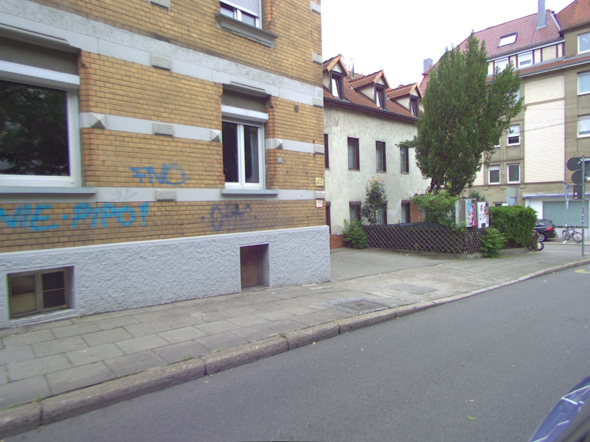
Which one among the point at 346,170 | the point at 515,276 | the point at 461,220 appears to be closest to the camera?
the point at 515,276

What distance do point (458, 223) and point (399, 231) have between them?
8.29 feet

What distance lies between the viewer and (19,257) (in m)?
4.67

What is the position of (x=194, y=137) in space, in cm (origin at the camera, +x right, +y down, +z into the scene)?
(-182, -144, 651)

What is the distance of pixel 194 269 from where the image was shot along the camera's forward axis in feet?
21.1

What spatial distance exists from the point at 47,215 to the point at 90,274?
1.00 metres

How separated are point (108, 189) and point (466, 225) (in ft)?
41.3

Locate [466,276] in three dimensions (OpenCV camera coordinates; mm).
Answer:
(4582, 1432, 10047)

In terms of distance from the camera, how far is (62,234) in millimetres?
5065

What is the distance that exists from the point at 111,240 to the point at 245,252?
2785 mm

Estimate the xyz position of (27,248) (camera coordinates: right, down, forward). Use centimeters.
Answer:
(-360, 35, 479)

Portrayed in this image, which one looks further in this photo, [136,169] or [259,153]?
[259,153]

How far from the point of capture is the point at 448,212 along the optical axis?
47.7 feet

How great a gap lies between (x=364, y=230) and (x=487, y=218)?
4987mm

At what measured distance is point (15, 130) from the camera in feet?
25.8

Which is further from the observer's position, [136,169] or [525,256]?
[525,256]

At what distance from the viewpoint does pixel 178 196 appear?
6331mm

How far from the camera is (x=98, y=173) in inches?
213

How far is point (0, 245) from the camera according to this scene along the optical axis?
4.59 meters

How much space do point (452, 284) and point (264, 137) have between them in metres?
5.57

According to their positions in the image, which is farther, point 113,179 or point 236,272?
point 236,272

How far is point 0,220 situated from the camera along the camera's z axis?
459 centimetres

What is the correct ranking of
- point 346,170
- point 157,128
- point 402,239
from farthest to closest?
point 346,170
point 402,239
point 157,128
